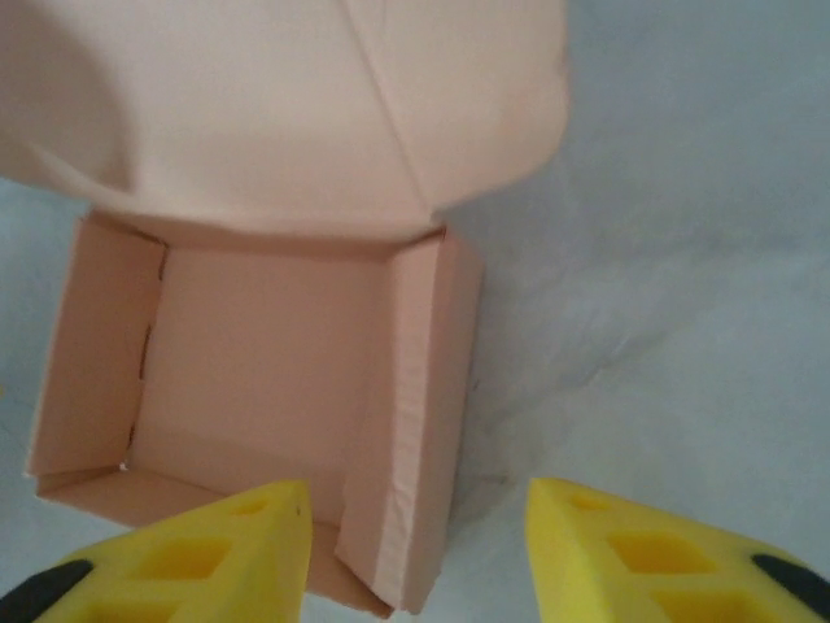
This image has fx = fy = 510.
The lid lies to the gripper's left.
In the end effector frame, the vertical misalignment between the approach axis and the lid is 6.1 centimeters up.
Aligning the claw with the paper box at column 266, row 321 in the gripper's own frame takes 6.0 centimeters to the left and 2.2 centimeters down.
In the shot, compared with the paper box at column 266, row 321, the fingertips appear lower.
